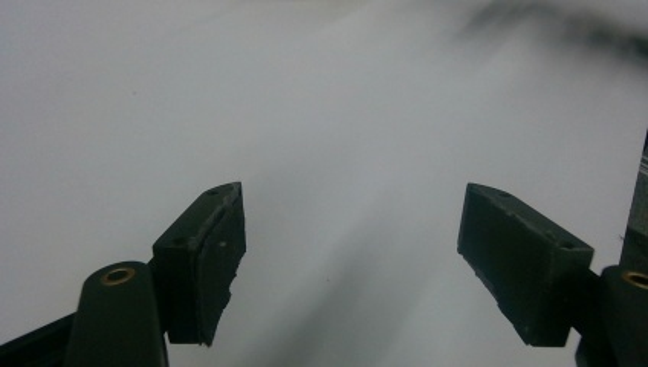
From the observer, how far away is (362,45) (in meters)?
0.279

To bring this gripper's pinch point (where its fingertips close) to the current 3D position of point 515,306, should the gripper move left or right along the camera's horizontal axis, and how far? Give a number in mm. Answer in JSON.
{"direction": "right", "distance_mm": 35}

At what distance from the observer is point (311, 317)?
0.514 ft

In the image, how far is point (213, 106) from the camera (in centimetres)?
22.4

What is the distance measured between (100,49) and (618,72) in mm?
434

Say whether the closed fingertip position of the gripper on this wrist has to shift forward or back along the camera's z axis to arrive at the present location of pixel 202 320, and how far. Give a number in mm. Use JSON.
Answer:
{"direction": "back", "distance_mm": 43}

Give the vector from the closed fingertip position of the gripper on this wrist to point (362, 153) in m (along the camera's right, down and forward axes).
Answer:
(0.015, -0.027, 0.102)

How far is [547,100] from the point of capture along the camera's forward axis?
0.266m

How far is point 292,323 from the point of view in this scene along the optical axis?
15.4 cm

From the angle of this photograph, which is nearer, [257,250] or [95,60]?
[257,250]

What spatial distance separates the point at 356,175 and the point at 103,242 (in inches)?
5.57

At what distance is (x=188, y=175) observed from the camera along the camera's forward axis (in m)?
0.193

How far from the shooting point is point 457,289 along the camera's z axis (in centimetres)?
17.2

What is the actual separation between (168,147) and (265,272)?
100 millimetres

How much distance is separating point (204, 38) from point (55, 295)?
0.203m

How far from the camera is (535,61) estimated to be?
0.293 metres

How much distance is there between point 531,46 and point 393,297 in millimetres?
279

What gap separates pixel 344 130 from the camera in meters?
0.224

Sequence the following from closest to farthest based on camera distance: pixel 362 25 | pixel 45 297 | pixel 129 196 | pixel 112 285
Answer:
pixel 112 285 < pixel 45 297 < pixel 129 196 < pixel 362 25

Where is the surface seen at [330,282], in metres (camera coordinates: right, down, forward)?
(0.003, 0.050, 0.167)

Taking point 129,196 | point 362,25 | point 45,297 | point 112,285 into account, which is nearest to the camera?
point 112,285

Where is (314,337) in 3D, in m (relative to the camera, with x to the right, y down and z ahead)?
(-0.005, 0.070, 0.152)

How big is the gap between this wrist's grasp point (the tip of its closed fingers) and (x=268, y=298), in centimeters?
7.5

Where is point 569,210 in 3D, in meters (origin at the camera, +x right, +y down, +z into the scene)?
(0.155, 0.017, 0.208)

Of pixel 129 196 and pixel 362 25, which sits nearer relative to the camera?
pixel 129 196

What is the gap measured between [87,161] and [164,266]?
0.164 metres

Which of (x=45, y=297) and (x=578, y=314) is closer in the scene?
(x=578, y=314)
